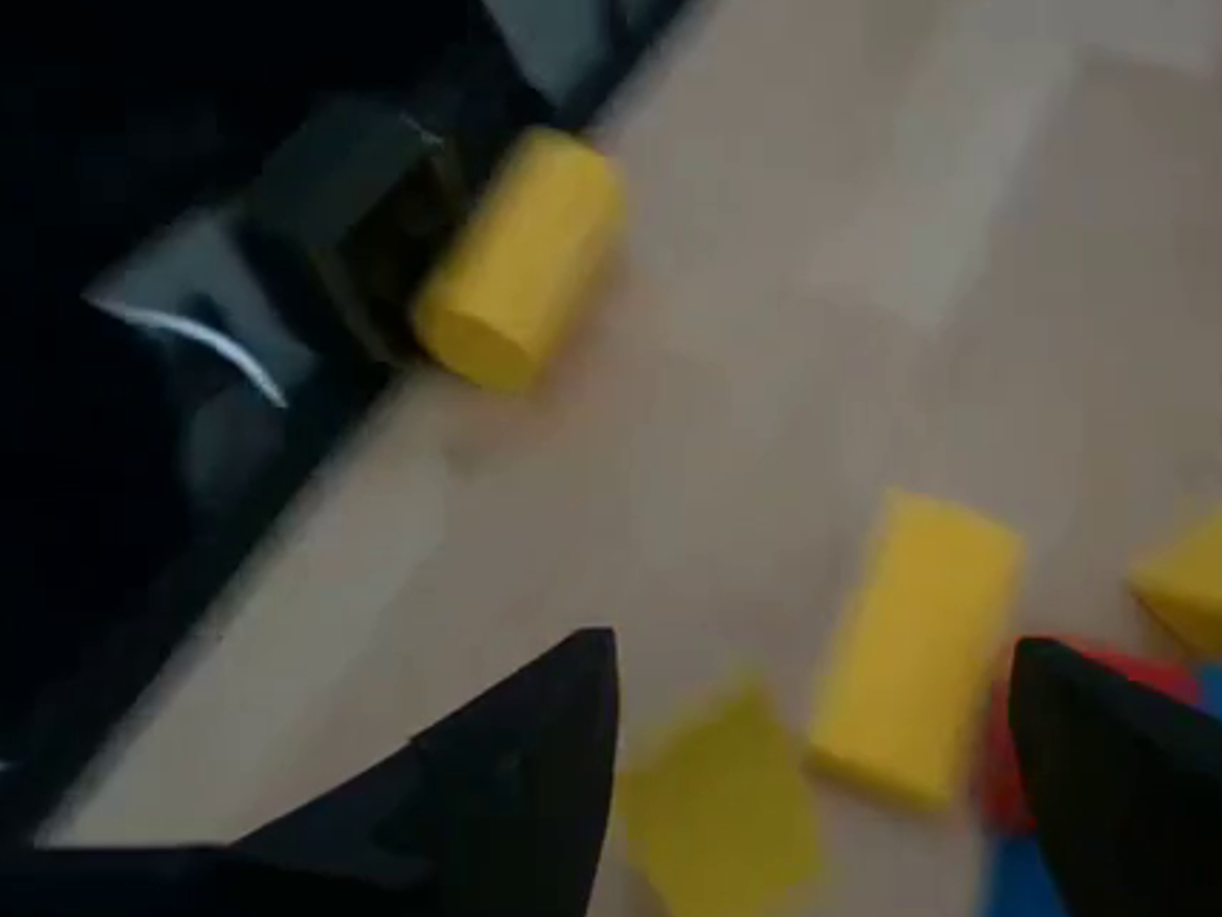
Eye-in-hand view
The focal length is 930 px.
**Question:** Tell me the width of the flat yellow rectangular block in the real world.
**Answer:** Approximately 3.1 cm

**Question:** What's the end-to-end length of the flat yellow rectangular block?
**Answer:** Approximately 6.3 cm

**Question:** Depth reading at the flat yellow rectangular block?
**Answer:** Approximately 18.4 cm

